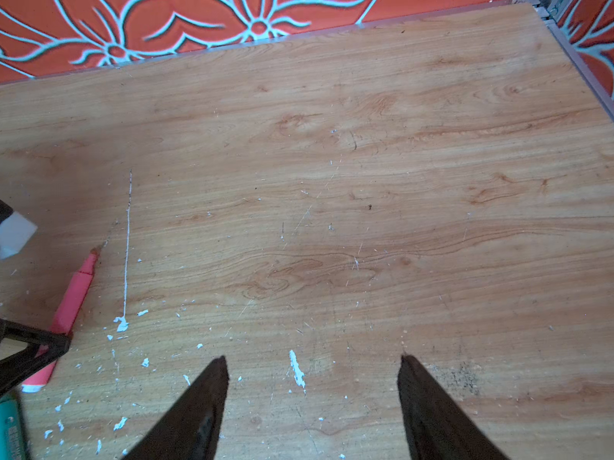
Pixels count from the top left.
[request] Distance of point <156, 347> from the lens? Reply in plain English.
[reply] 24.5cm from the camera.
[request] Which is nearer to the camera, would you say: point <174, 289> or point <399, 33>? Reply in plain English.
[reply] Closer: point <174, 289>
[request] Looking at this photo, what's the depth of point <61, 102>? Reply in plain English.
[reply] Depth: 38.4cm.
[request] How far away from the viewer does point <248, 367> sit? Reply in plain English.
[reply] It's roughly 23.1cm from the lens.
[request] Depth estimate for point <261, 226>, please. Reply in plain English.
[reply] Approximately 27.7cm.
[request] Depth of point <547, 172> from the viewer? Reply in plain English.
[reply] Estimated at 26.4cm.
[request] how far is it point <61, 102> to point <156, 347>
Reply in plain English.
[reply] About 38.2cm.
